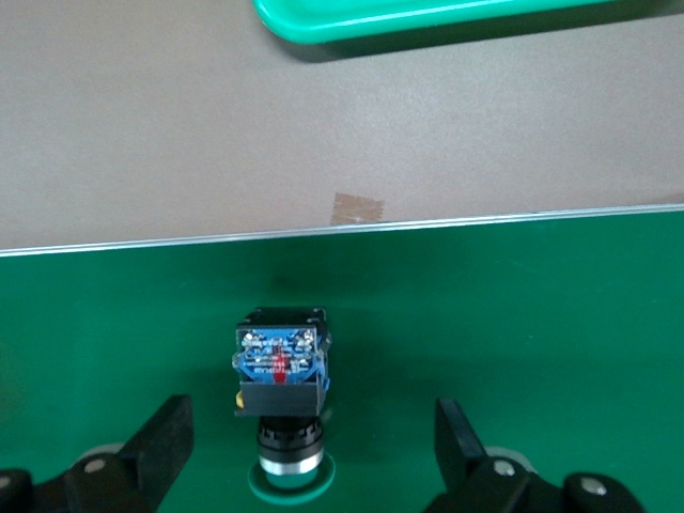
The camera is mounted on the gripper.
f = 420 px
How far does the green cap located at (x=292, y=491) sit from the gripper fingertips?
0.045 meters.
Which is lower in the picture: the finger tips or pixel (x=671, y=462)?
Pixel (x=671, y=462).
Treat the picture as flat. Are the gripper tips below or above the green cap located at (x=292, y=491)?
Above.
